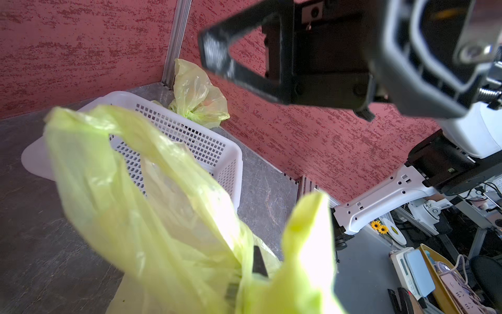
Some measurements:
How far past the fingertips, in the pointing direction, is the white perforated basket at (217, 153) in centimeters? To be level with the white perforated basket at (217, 153), the gripper must still advance 41.4 cm.
